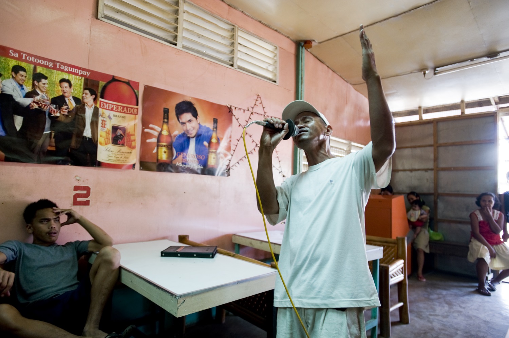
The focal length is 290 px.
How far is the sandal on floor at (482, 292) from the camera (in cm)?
383.6
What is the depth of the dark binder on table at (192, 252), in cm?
173.0
